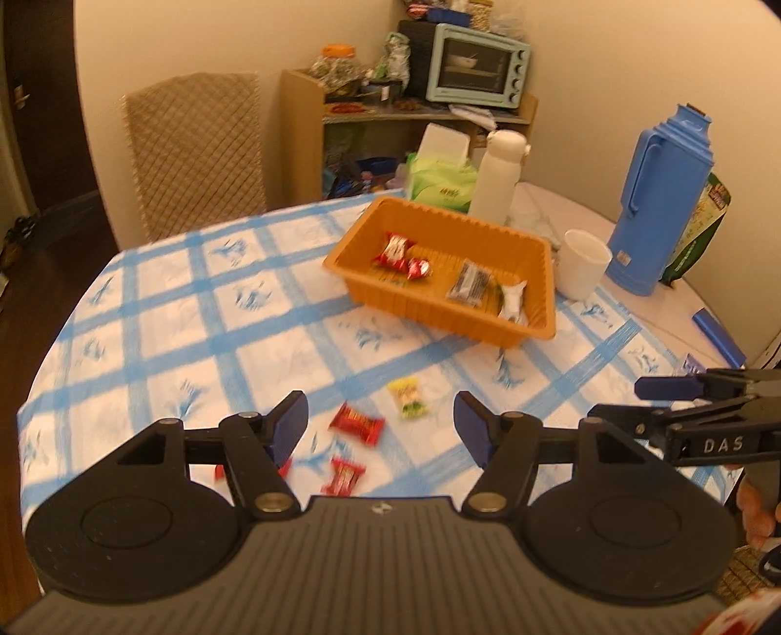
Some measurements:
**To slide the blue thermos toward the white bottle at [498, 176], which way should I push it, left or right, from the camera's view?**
Left

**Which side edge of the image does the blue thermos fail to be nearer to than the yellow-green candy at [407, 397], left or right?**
Left

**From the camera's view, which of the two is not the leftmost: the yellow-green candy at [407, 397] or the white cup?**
The white cup

